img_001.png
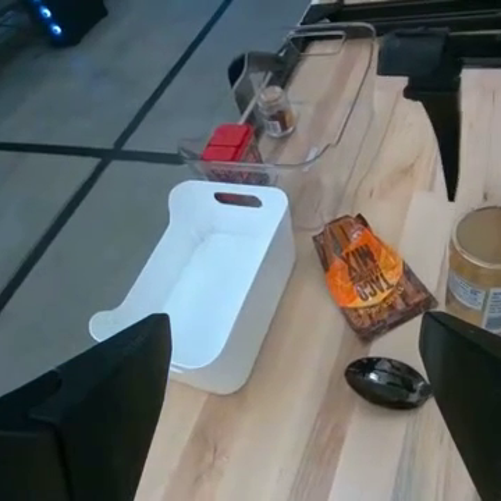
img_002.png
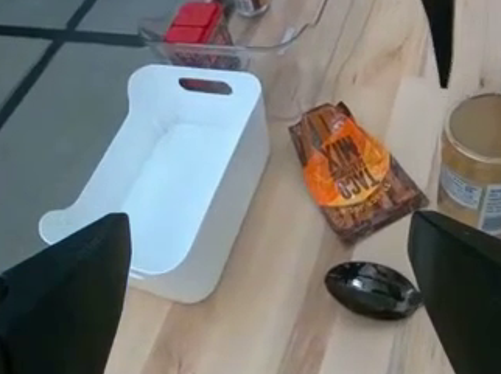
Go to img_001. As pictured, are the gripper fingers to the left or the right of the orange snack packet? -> left
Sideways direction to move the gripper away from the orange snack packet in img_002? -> left
